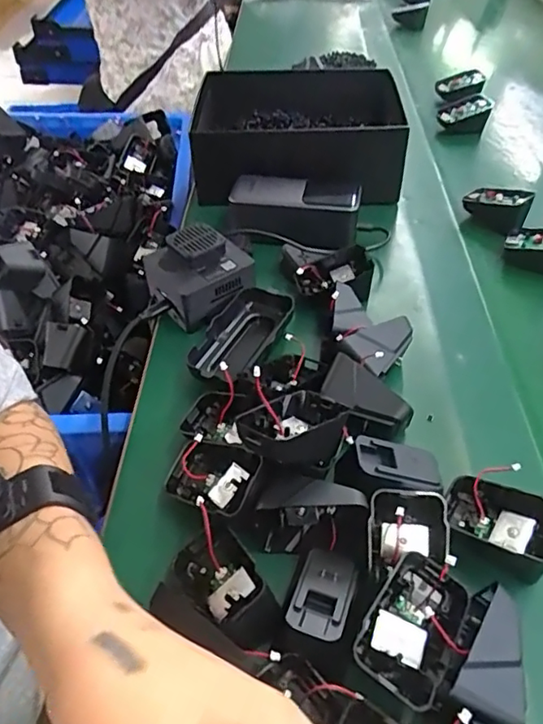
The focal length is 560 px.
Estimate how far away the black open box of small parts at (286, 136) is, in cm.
66.5
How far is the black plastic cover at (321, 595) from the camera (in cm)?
30.7
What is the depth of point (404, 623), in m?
0.28
